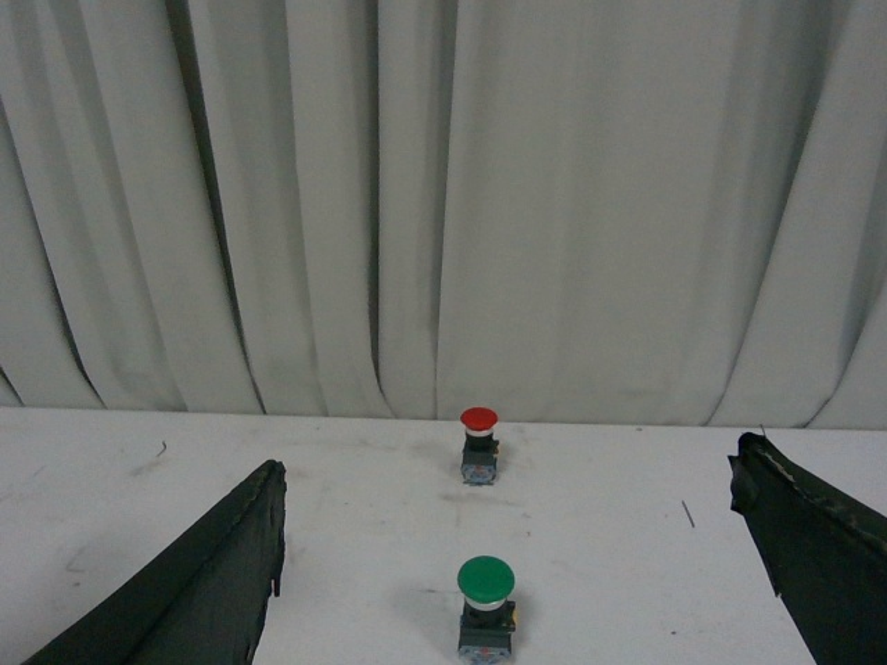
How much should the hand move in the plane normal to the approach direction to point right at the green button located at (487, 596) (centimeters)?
right 1.8, down 24.4
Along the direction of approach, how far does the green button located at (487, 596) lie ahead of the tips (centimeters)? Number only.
14.3
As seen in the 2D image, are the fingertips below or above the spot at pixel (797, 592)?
above
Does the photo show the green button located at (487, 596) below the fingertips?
yes
